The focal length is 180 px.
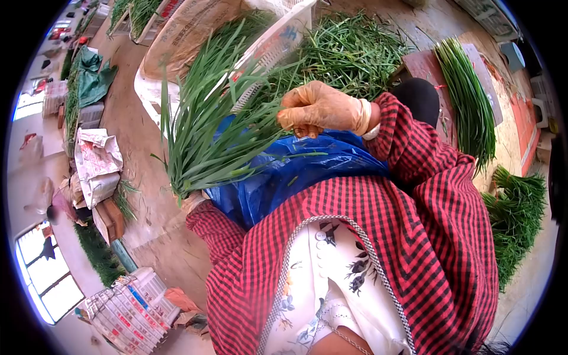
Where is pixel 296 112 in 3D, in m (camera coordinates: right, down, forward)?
(0.013, -0.088, 0.224)

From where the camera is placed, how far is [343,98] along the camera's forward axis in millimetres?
208

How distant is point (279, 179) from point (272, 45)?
1.372 ft

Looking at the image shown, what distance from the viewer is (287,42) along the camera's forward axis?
1.623 feet

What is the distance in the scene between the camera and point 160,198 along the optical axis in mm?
1058

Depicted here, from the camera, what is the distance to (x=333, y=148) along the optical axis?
1.343 ft

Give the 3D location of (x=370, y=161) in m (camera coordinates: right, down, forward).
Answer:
(0.173, -0.038, 0.345)

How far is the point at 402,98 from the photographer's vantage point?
1.048ft

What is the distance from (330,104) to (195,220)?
38.1 cm

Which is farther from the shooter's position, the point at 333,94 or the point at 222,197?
the point at 222,197

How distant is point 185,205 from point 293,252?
34.7 centimetres

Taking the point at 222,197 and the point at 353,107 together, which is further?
the point at 222,197

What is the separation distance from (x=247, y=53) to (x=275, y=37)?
4.67 inches

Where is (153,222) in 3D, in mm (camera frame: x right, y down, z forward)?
(-1082, 347, 1158)

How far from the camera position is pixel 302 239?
0.219 meters

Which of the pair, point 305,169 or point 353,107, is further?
point 305,169

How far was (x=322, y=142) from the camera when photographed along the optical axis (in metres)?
0.438

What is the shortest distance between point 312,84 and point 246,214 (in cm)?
30.0

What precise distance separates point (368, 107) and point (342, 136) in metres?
0.224

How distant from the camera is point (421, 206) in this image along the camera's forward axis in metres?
0.183

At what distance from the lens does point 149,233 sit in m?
1.210
